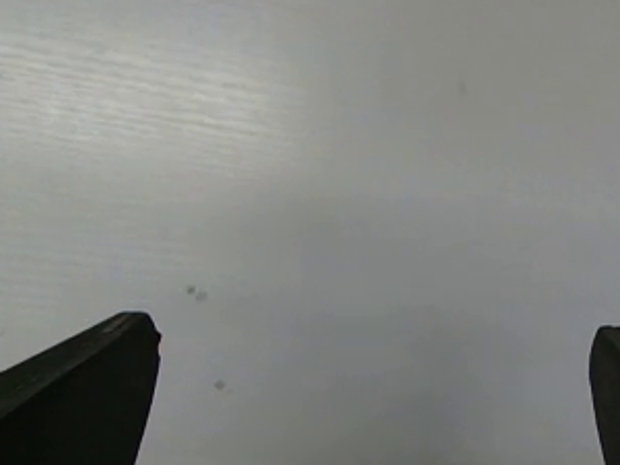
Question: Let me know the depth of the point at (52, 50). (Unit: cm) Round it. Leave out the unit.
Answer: 34

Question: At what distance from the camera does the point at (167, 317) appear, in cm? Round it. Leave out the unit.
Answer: 34

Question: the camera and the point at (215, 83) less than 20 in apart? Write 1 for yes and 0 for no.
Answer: 1

